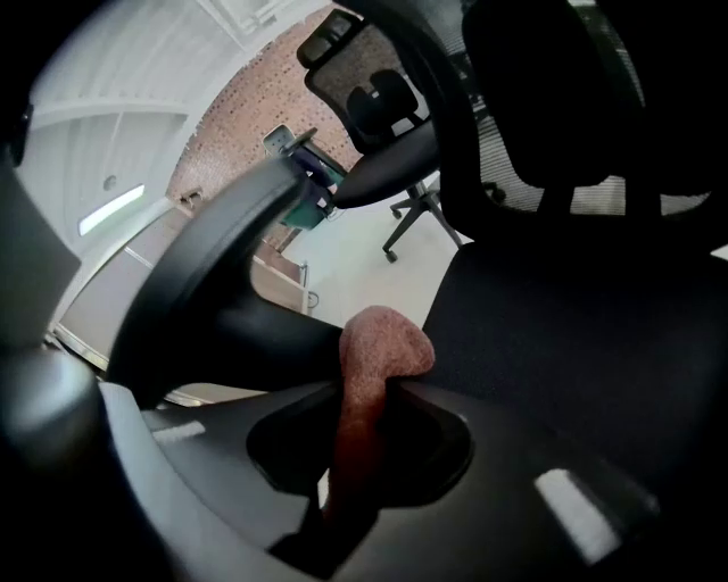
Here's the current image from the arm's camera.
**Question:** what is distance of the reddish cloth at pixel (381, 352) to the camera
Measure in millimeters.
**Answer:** around 96 mm

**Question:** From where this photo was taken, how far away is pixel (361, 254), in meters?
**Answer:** around 1.192 m

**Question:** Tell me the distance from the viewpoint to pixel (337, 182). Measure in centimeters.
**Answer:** around 210.2 cm

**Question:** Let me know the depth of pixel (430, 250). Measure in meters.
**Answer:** around 0.799 m

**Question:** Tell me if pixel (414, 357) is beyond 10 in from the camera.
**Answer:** no

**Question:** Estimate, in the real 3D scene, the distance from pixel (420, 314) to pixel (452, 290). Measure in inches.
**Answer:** around 20.9 in

